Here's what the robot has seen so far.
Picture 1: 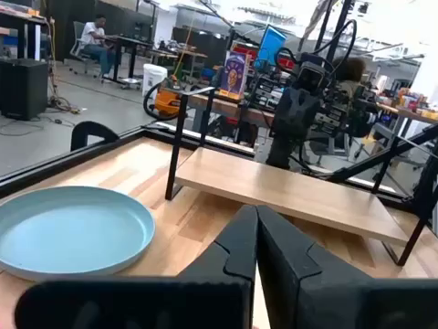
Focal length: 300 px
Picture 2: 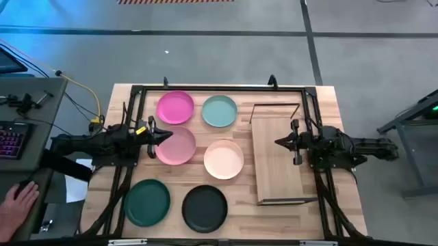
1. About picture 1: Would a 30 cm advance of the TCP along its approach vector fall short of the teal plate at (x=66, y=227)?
Nope.
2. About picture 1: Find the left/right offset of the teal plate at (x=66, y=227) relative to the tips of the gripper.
Left 22.5 cm.
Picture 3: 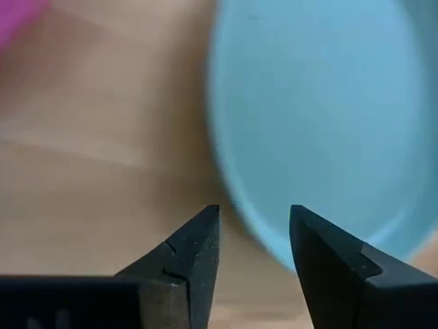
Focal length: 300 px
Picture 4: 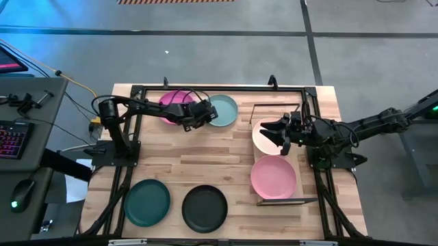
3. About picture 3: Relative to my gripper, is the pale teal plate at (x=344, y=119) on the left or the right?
Right.
